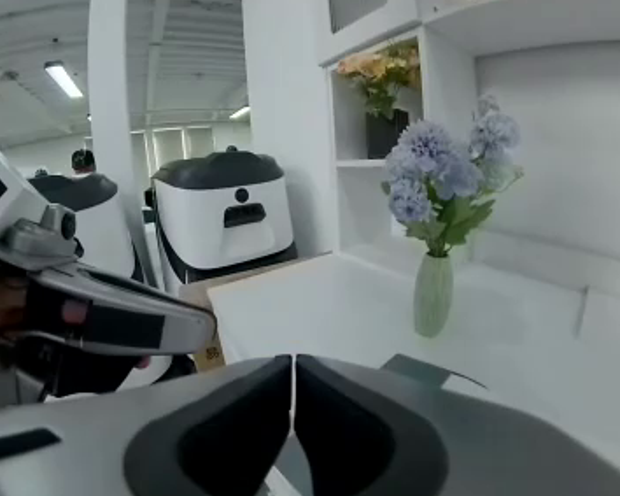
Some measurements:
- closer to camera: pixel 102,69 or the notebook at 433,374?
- The notebook at 433,374
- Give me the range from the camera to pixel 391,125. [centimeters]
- 58.3 cm
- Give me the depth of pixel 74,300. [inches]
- 4.0 in
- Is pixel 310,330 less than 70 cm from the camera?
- Yep
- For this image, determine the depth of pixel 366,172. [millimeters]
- 730 mm
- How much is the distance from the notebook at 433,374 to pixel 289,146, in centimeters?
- 121.5 cm
